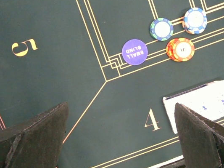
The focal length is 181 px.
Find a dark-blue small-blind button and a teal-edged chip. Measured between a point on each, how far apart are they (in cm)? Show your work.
Dark-blue small-blind button: pixel (134, 51), depth ≈ 33.2 cm
Teal-edged chip: pixel (161, 29), depth ≈ 32.3 cm
Offset in the image plane ≈ 6.1 cm
Depth offset = 33.2 − 32.3 = 0.9 cm
Straight-line distance = √(offset in the image plane² + depth offset²) = √(6.1² + 0.9²) = 6.2 cm
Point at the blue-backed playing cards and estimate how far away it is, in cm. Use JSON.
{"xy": [202, 103], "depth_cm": 33.0}
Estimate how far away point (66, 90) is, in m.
0.337
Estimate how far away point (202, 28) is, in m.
0.320
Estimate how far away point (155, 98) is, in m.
0.345
